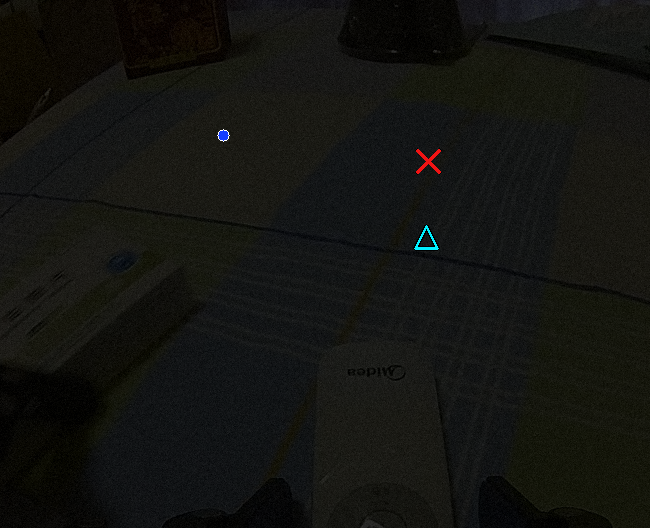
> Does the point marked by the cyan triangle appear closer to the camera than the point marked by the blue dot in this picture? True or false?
true
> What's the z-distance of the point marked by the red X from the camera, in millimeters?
314 millimetres
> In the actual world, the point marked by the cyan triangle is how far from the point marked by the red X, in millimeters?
76 millimetres
